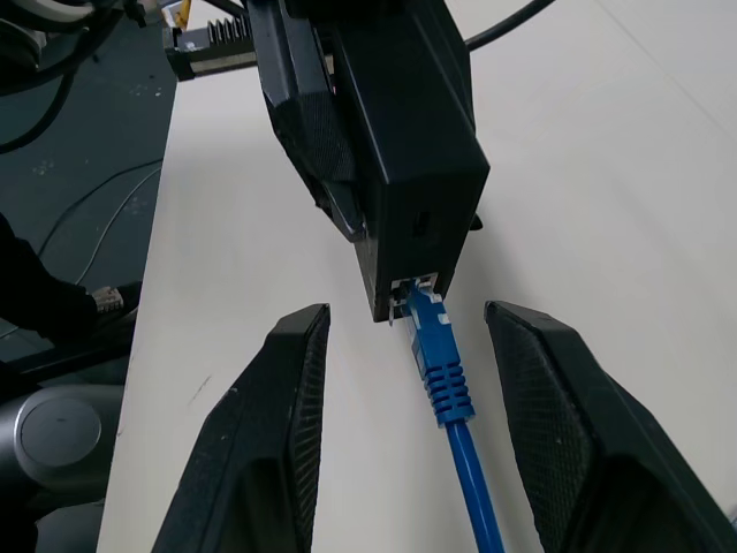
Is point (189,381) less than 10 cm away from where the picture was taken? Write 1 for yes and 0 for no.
0
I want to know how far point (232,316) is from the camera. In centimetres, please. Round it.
It's 25 cm away.
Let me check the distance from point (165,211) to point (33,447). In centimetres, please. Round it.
Just about 21 cm.
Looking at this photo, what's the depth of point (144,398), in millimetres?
It's about 235 mm away.
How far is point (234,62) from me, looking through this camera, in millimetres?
Close to 128 mm.
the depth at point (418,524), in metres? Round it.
Around 0.18 m.
